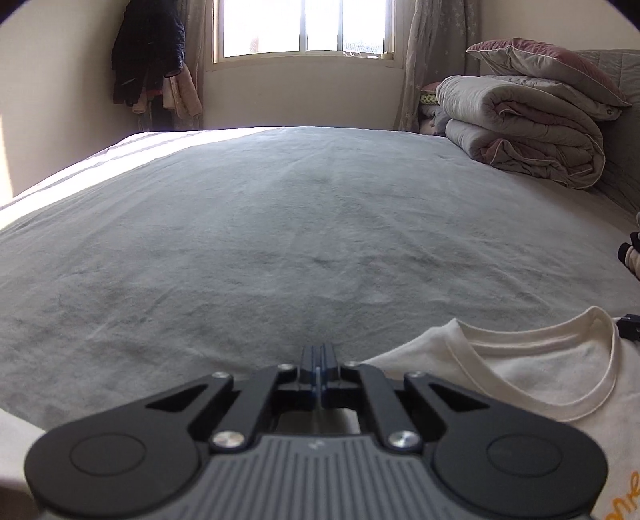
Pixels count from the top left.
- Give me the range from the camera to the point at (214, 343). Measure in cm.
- It's about 17.1 cm away.
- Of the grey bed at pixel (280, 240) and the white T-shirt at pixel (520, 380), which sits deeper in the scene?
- The grey bed is farther.
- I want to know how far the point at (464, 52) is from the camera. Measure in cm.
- That's 154.6 cm.
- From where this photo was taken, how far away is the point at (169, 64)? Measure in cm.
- 143.7 cm, roughly.
